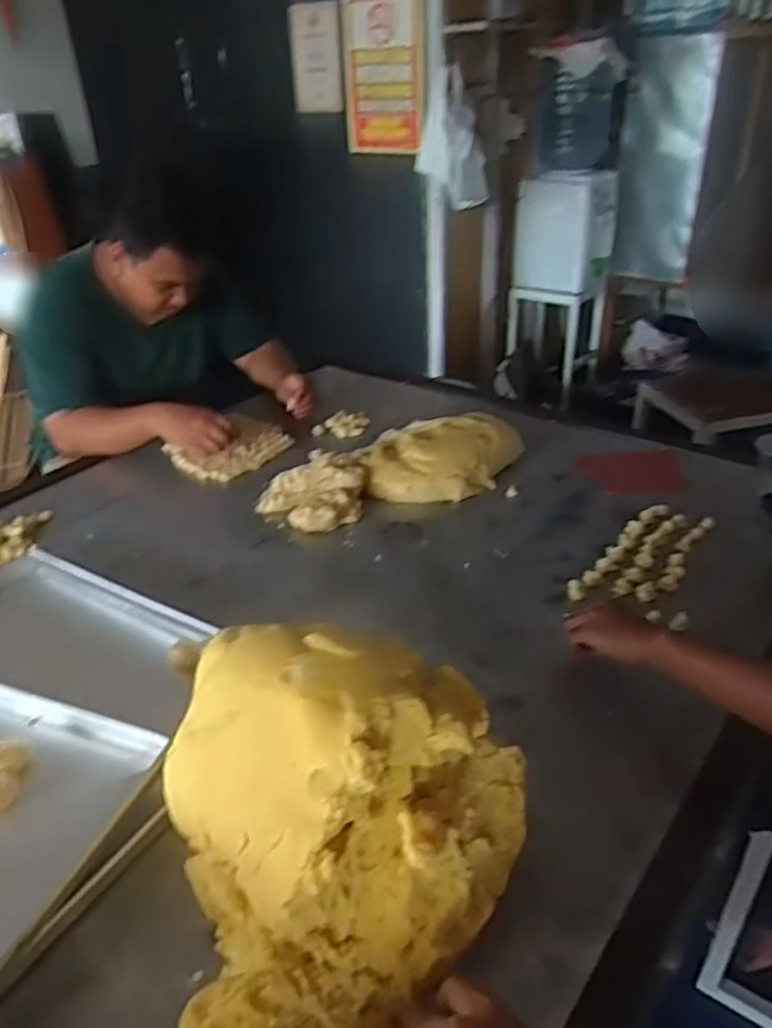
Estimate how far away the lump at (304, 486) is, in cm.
117.3
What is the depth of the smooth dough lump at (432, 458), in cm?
123.2
